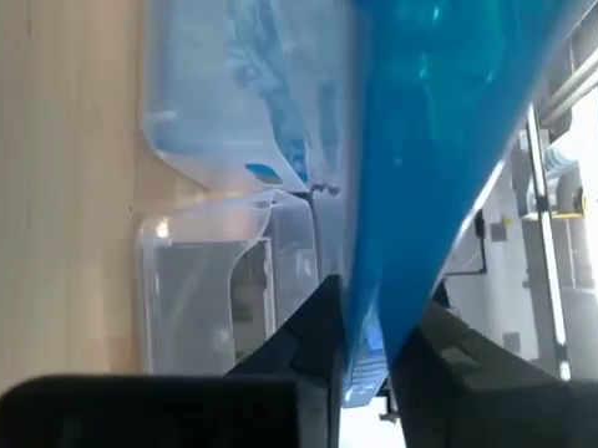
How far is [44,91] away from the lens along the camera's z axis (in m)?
0.17

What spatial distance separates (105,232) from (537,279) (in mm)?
3765

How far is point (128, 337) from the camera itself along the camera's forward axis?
216 mm

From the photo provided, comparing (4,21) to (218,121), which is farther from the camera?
(218,121)

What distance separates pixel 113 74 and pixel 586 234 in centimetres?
358.4

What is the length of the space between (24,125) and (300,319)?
151 millimetres

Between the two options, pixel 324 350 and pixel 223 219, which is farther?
pixel 223 219

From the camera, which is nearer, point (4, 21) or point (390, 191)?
point (390, 191)

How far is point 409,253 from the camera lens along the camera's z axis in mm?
65

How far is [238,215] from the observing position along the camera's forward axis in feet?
1.11

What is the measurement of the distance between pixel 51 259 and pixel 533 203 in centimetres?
388.6

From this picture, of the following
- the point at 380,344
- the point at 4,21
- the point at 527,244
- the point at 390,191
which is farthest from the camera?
the point at 527,244

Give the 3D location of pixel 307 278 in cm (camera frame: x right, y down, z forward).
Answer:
(0.8, 4.8, 35.7)

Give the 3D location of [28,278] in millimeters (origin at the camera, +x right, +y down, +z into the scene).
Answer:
(-103, 21, 158)

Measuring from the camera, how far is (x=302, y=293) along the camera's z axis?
1.177ft

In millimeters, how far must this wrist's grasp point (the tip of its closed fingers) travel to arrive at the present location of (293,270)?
249

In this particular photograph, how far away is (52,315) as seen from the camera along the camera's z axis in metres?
0.17

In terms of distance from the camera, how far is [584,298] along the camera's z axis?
10.282 ft

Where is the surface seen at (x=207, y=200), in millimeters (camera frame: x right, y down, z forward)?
(-72, -18, 322)

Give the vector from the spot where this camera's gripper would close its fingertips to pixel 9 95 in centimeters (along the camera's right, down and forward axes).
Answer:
(-12.7, -6.7, 5.0)

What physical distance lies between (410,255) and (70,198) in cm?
16.9

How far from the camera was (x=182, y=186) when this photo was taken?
287 mm

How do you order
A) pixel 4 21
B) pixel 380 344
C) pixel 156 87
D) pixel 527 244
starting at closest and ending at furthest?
pixel 380 344
pixel 4 21
pixel 156 87
pixel 527 244

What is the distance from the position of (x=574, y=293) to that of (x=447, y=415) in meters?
3.88

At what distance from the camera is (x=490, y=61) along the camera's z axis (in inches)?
1.79

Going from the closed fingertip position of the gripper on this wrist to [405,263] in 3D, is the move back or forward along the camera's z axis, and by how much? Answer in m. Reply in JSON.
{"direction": "back", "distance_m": 0.042}

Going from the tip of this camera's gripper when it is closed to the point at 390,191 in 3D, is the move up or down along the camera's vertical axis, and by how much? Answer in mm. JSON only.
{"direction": "up", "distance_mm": 23}
